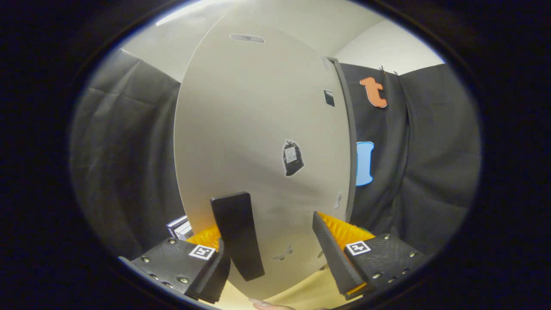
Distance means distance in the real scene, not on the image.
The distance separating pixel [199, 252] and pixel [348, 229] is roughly 11.9 cm.
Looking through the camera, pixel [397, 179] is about 68.3 cm away.
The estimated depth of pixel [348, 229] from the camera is 9.8 cm.
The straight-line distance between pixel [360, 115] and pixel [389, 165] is 39.4 cm.
